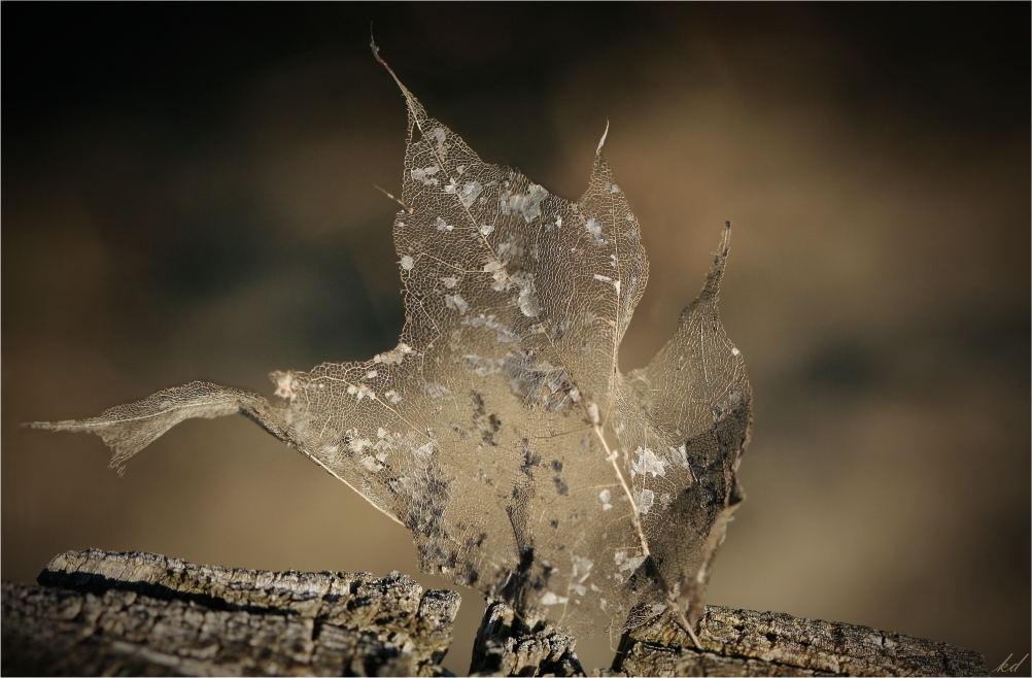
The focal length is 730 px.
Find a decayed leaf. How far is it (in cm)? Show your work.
Pixel: (516, 399)
Edges: (31, 425), (732, 502)
Size in pixels = √((732 - 31)² + (502 - 425)²) = 705 px
True size ≈ 9.0 cm
Distance from the camera = focal length × true size / size in pixels = 730 × 9.0 / 705 = 9.3 cm
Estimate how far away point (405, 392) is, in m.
0.095
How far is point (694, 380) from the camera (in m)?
0.092
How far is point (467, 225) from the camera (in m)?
0.093
